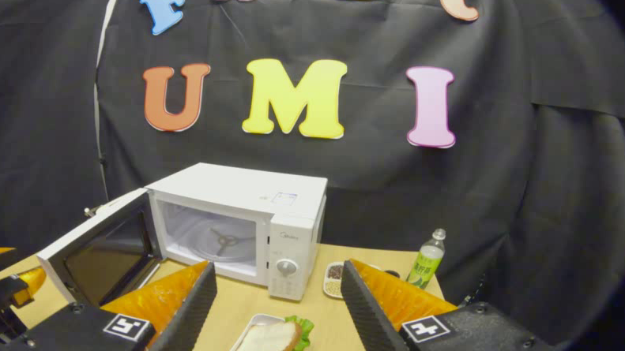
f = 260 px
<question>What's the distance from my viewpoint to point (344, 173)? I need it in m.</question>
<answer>0.874 metres</answer>
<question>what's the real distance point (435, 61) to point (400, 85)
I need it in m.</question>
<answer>0.181 metres</answer>
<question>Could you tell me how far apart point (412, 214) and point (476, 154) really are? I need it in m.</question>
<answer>0.344 metres</answer>
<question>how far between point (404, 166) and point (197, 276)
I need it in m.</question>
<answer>0.809 metres</answer>
